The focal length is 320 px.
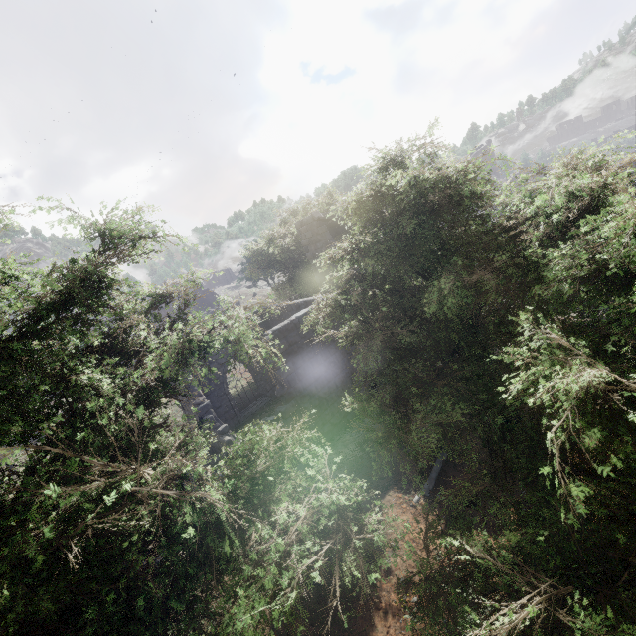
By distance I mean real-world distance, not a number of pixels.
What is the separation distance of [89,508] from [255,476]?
1.81m

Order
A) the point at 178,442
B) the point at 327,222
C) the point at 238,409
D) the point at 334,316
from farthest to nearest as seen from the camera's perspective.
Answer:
the point at 327,222
the point at 238,409
the point at 334,316
the point at 178,442

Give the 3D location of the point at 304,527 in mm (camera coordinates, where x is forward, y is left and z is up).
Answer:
(2938, 124, -1932)

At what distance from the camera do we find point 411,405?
5496 mm

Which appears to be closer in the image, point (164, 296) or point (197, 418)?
point (164, 296)

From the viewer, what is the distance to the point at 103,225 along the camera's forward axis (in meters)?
3.92

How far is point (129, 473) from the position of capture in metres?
2.96

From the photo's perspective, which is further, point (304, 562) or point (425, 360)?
point (425, 360)

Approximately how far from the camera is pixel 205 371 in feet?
14.1

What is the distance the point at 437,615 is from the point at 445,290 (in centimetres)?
402

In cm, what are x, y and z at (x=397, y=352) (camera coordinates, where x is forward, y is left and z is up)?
(724, -180, -78)

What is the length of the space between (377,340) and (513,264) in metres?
2.37

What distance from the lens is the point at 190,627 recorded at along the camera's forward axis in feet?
9.64

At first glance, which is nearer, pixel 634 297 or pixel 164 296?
pixel 634 297

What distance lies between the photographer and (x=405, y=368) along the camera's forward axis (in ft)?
19.7

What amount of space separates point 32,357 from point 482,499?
230 inches

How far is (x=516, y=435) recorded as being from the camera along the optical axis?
15.5 ft

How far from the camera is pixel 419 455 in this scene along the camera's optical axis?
4609mm

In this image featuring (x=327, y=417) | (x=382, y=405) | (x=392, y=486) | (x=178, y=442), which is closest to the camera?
(x=178, y=442)

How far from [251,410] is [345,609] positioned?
10.2 meters

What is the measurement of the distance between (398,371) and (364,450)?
5.07 meters

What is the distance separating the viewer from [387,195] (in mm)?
6738

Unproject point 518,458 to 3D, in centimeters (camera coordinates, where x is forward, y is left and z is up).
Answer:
(412, -260, -182)
